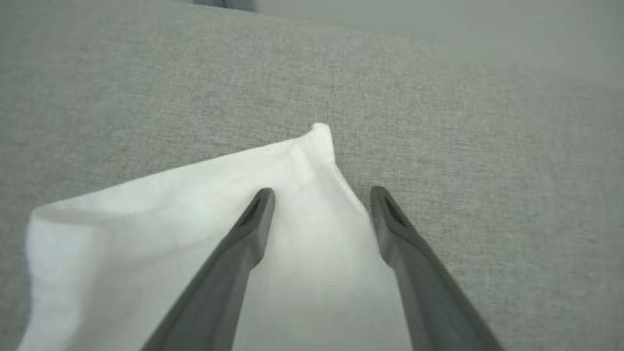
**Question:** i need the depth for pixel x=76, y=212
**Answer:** 90 millimeters

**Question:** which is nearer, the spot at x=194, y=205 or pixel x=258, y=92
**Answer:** the spot at x=194, y=205

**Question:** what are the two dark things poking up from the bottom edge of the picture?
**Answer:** they look like the two fingers of a gripper.

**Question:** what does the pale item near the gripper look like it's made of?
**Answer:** soft fabric

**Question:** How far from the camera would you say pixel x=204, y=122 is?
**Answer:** 111 millimeters

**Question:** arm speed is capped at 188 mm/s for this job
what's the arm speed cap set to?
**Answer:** 188 mm/s

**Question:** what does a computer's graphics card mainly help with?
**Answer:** drawing images on the screen

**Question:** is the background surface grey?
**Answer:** yes, it's grey

